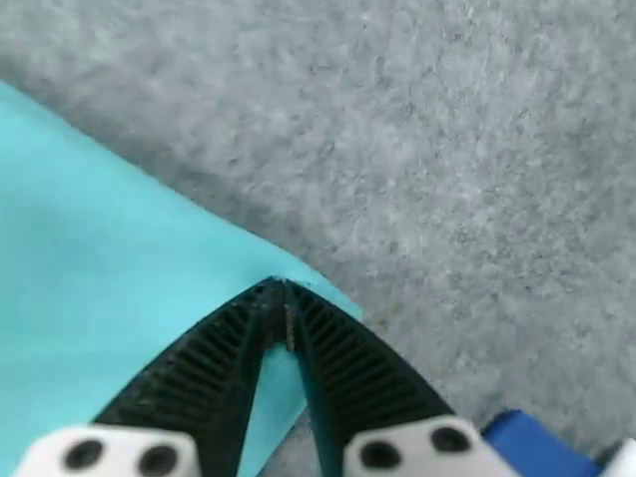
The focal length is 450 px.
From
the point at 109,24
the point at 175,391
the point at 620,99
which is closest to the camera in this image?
the point at 175,391

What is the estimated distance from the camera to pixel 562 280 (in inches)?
6.20

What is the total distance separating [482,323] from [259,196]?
0.09 m

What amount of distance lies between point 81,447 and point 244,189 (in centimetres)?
8.0

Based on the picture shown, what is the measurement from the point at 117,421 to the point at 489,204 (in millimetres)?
121

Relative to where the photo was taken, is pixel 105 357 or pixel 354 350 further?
pixel 105 357

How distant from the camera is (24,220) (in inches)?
4.87

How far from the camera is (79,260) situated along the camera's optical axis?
5.00 inches

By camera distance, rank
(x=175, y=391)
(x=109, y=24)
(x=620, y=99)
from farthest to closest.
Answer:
1. (x=620, y=99)
2. (x=109, y=24)
3. (x=175, y=391)

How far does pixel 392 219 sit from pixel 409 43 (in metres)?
0.05

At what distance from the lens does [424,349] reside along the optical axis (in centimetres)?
15.5

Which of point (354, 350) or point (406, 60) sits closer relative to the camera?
point (354, 350)

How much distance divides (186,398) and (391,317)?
0.266 ft

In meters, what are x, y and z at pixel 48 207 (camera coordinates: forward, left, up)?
(0.122, 0.073, 0.008)

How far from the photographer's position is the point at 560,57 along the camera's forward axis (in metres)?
0.14

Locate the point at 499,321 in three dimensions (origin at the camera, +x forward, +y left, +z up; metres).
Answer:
(0.157, -0.062, -0.029)

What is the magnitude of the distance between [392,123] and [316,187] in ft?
0.10

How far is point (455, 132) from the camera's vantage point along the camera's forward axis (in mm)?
140

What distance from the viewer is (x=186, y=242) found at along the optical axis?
0.13 metres

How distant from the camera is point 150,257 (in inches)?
5.06

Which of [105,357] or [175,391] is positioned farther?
[105,357]

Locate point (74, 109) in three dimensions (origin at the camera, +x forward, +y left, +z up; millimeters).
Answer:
(125, 67, 36)

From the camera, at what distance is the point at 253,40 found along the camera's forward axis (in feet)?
0.42
